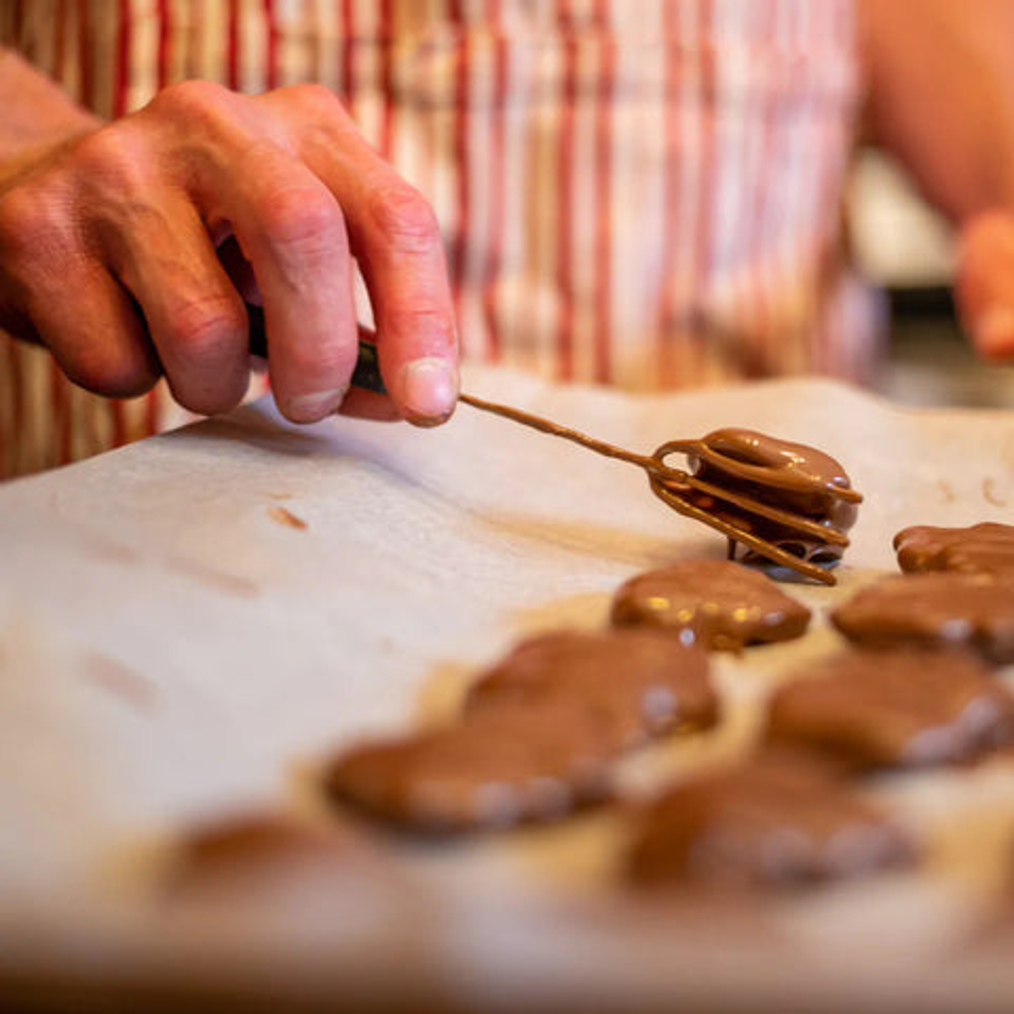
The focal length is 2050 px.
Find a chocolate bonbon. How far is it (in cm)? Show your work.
Location: (763, 829)
Opposite edges: (632, 837), (896, 824)
Size in pixels = √((896 - 632)² + (837 - 824)²) = 264 px
Physical size ≈ 4.3 cm
Distance = focal length × physical size / size in pixels = 2050 × 4.3 / 264 = 33.4 cm
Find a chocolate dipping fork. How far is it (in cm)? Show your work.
Location: (670, 480)
Opposite edges: (252, 324), (848, 543)
Size in pixels = √((848 - 252)² + (543 - 324)²) = 635 px
Physical size ≈ 15.0 cm
Distance = focal length × physical size / size in pixels = 2050 × 15.0 / 635 = 48.4 cm
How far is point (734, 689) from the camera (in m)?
0.41
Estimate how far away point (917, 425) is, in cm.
58.4
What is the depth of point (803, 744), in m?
0.37
